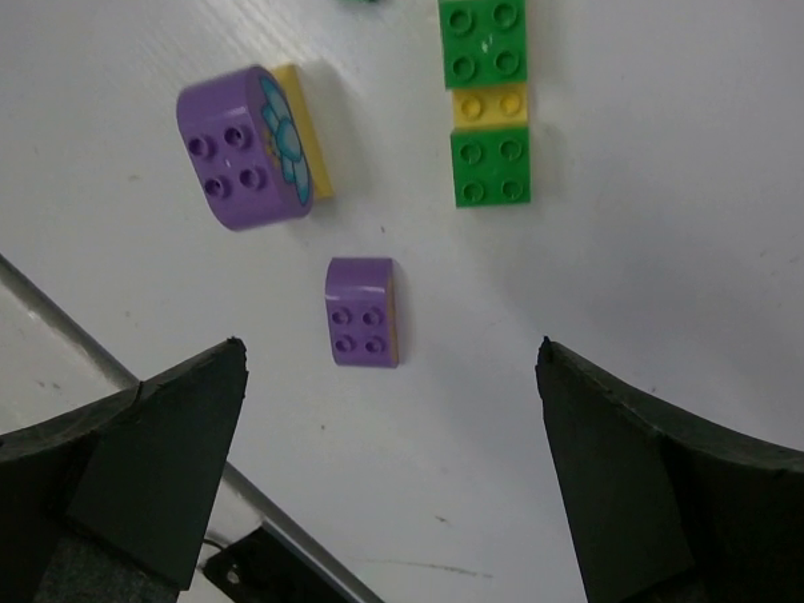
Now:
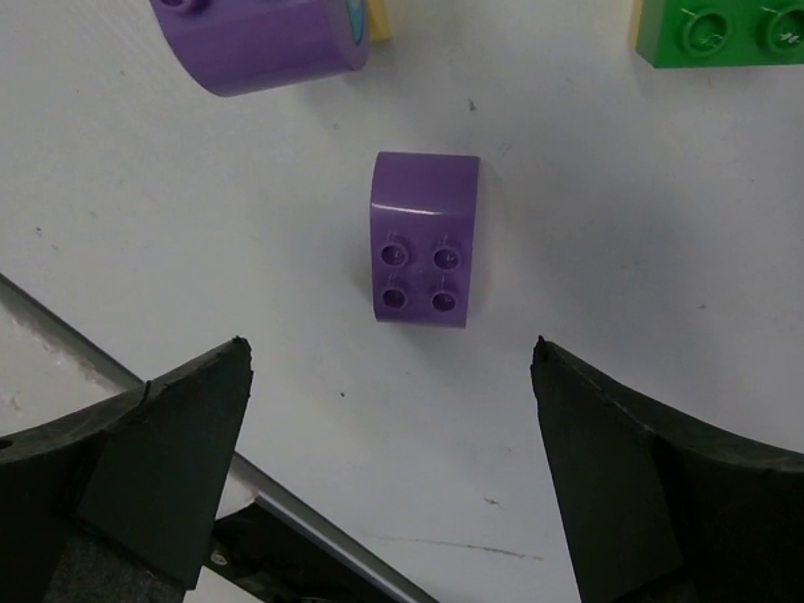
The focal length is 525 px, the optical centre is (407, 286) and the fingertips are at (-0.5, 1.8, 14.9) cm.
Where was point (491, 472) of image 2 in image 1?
[436, 491]
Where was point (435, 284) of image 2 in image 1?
[366, 335]
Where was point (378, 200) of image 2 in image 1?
[329, 285]
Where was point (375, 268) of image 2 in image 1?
[328, 326]
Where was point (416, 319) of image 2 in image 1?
[358, 360]
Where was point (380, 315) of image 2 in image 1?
[334, 357]
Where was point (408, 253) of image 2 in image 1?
[347, 316]
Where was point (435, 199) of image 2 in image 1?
[364, 283]
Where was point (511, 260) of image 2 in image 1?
[419, 322]
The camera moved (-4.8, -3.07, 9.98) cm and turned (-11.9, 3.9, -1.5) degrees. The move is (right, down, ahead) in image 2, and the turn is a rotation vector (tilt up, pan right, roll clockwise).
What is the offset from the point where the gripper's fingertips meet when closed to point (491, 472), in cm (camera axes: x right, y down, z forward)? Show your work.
Same point in image 1: (436, 491)
Lens distortion: small
Corrected for the turn = (436, 491) rotated by (11.9, -3.9, 1.5) degrees = (396, 373)
Disparity in y = 373 - 472 = -99 px
Pixels from centre = 373 - 286 = 87 px
Depth = (focal length * move down - pixels from centre * move ahead) / disparity = (525 * (-3.07) - 87 * 9.98) / (-99) = (-1611.75 - 868.26) / (-99) = -2480.01 / (-99) = 25.1 cm
Right of the camera = (x - centre x) * depth / focal length = (491 - 407) * 25.1 / 525 = 4.0 cm
Down from the camera = (y - centre y) * depth / focal length = (472 - 286) * 25.1 / 525 = 8.9 cm
From the fingertips = (right, down, depth) - fingertips = (4.0, 8.9, 25.1) - (-0.5, 1.8, 14.9) = (4.5, 7.1, 10.2) cm
Between the fingers? no
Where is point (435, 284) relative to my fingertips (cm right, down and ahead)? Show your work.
Same point in image 1: (366, 335)
Lens distortion: small
Corrected for the turn = (366, 335) rotated by (11.9, -3.9, 1.5) degrees = (330, 224)
Disparity in x = 330 - 435 = -105 px
Pixels from centre = 330 - 407 = -77 px
Depth = (focal length * move right - pixels from centre * move ahead) / disparity = (525 * (-4.8) - (-77) * 9.98) / (-105) = (-2520 - (-768.46)) / (-105) = -1751.54 / (-105) = 16.7 cm
Right of the camera = (x - centre x) * depth / focal length = (435 - 407) * 16.7 / 525 = 0.9 cm
Down from the camera = (y - centre y) * depth / focal length = (284 - 286) * 16.7 / 525 = -0.1 cm
From the fingertips = (right, down, depth) - fingertips = (0.9, -0.1, 16.7) - (-0.5, 1.8, 14.9) = (1.4, -1.9, 1.8) cm
Between the fingers? no
